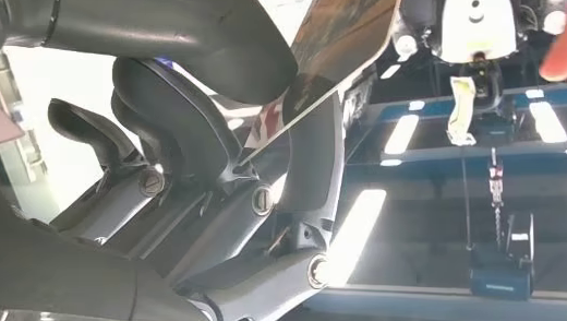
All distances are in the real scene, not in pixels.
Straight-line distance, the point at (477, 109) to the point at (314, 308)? 142 centimeters
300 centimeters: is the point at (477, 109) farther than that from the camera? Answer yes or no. No
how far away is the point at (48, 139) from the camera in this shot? 296 centimeters
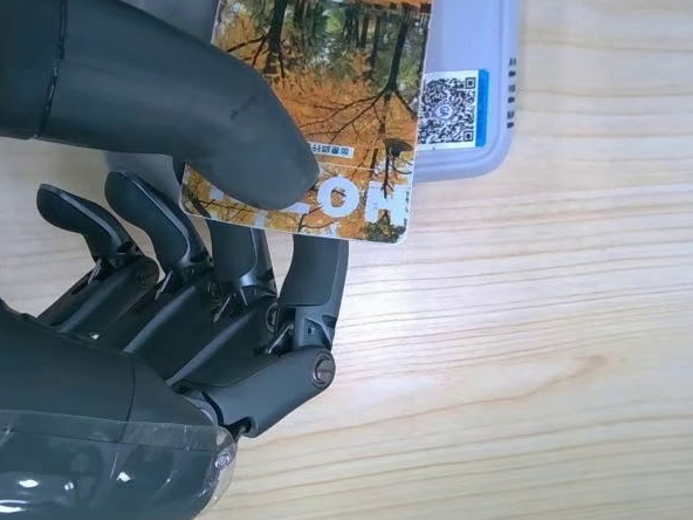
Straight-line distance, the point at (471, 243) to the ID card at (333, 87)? 10 centimeters
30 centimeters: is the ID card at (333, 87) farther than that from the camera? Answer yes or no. No
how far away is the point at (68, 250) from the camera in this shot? 18 centimeters
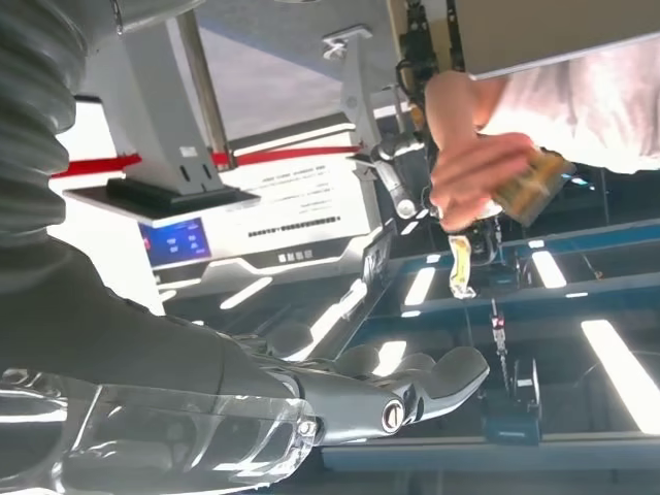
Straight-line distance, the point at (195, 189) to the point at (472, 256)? 127 centimeters
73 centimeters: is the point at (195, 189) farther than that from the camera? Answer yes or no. Yes
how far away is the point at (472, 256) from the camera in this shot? 200 centimeters
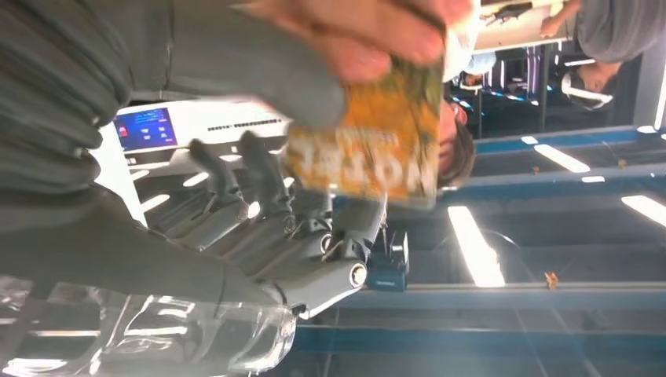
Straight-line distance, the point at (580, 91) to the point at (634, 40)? 29 centimeters
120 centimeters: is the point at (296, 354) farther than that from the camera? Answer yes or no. Yes
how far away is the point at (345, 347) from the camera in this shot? 235 centimeters
